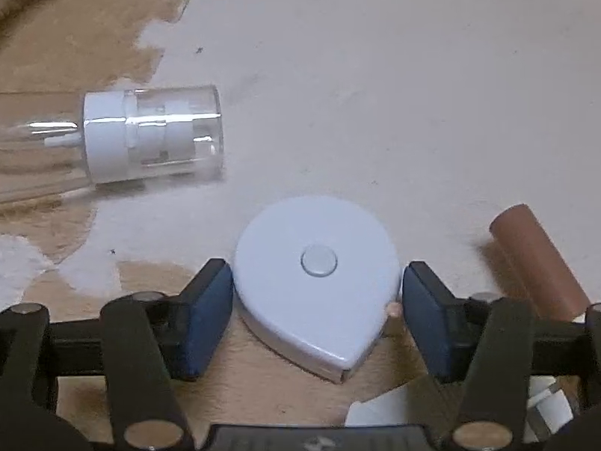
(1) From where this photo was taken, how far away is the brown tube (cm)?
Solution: 16.4 cm
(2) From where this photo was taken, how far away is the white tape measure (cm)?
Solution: 16.0 cm
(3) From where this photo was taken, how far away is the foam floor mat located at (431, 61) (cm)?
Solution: 26.0 cm
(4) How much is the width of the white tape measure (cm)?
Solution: 5.0 cm
